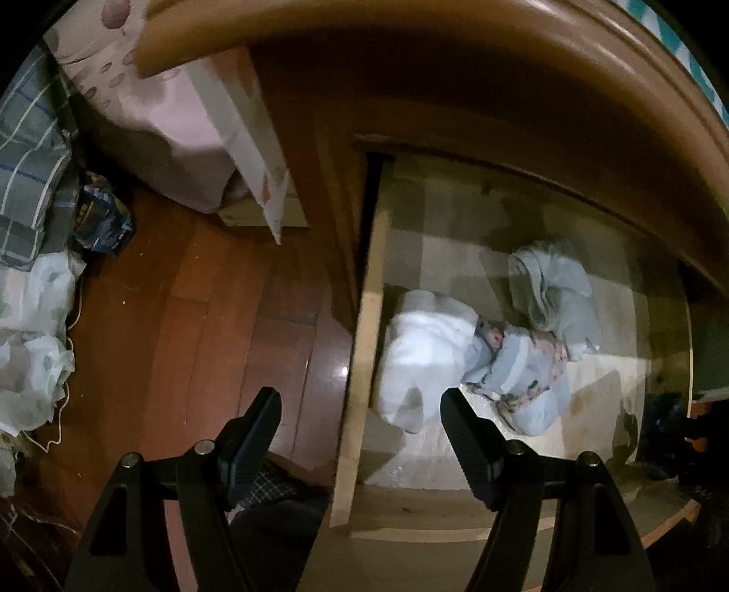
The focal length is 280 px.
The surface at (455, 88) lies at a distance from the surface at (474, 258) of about 182 millimetres.
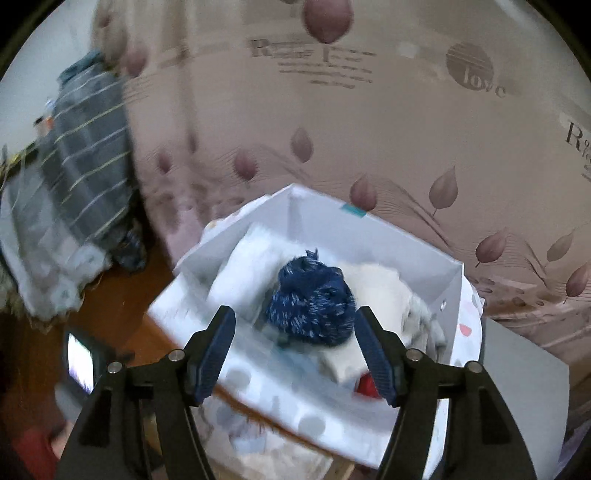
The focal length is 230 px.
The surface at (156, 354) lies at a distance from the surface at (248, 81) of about 887 millimetres.
